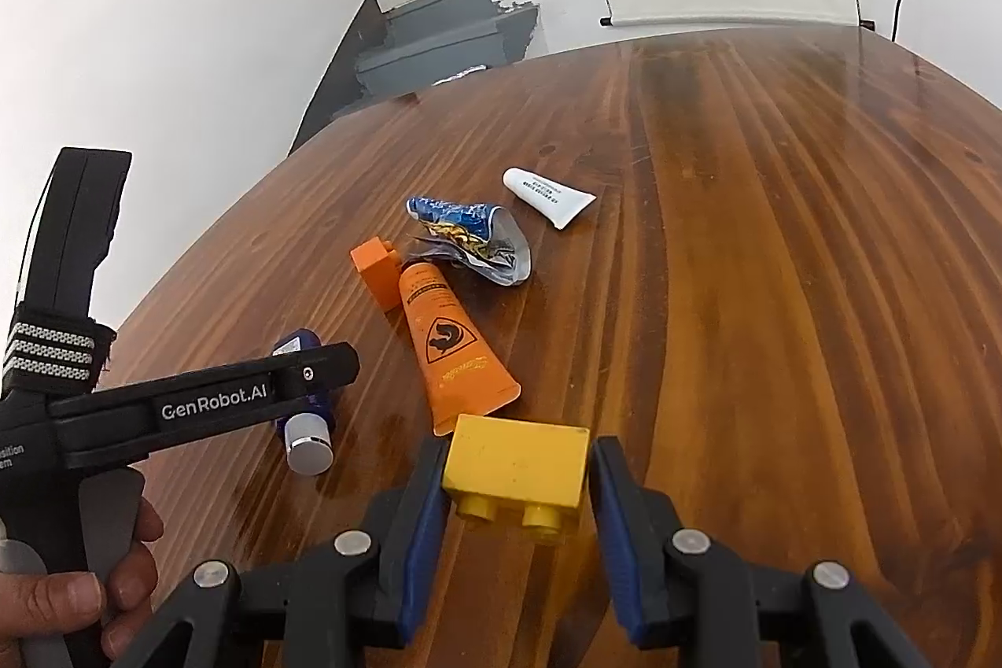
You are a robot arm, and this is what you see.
Looking at the yellow toy brick near (509, 470), how wide is it? [m] Answer in a sentence.
That'd be about 0.03 meters.
Need the closer of the white tube near (548, 196) and the orange tube near (465, 378) to the camera. Tell me briefly.
the orange tube
For this image, determine the depth of the white cap near (307, 437). [m] Tell me briefly.
About 0.18 meters from the camera.
